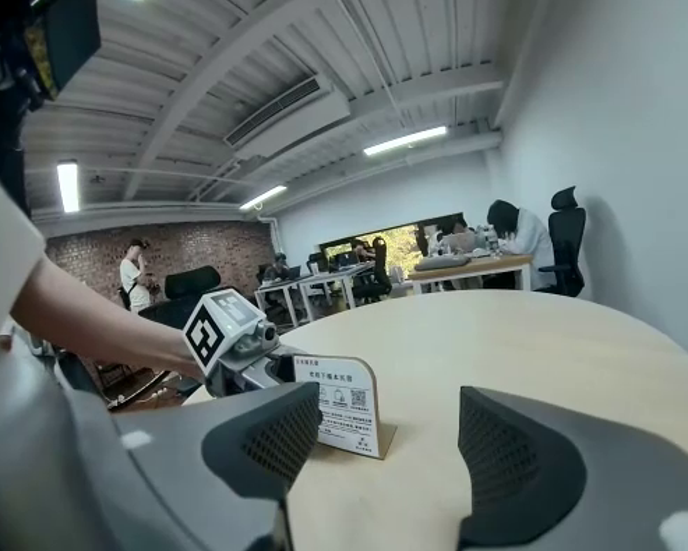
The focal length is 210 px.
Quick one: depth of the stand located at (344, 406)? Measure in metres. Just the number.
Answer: 0.21
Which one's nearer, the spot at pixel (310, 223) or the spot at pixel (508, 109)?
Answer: spot at pixel (508, 109)
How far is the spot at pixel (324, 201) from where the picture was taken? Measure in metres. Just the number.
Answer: 4.61
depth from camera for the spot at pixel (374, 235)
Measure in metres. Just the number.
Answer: 4.42
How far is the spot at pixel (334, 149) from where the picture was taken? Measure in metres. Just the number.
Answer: 3.55
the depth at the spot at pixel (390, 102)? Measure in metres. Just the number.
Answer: 2.07
